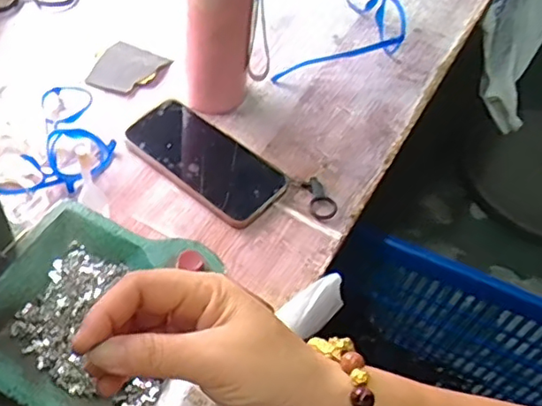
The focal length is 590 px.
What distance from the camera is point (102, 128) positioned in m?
0.577

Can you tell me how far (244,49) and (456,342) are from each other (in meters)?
0.731

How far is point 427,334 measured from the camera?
1099 millimetres

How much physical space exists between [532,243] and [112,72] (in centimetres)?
127.9

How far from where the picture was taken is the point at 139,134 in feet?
1.881

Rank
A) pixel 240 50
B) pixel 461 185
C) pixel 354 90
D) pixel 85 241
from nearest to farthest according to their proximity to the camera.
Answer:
pixel 85 241 < pixel 240 50 < pixel 354 90 < pixel 461 185

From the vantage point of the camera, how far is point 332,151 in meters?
0.608

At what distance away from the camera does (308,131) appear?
621 mm

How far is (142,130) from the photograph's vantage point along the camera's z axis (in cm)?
57.7

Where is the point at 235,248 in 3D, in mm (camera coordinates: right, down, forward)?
(-32, 41, 518)

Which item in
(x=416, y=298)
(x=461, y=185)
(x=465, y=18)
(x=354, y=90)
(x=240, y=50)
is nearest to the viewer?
(x=240, y=50)

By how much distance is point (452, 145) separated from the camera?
1531mm

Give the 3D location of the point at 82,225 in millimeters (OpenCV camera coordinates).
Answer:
(-144, 17, 432)

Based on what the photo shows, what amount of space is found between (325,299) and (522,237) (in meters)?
1.216

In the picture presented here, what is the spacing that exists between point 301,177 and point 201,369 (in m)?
0.324

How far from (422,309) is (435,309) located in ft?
0.079

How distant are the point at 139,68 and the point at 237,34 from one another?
0.138 metres

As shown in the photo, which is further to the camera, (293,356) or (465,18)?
(465,18)

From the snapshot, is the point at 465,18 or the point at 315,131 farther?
the point at 465,18

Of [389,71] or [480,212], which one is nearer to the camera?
[389,71]

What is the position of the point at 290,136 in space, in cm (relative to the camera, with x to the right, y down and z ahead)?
(1.7, -6.7, 61.3)

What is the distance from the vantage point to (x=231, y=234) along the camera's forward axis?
0.527 metres

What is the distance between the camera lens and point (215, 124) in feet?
1.981
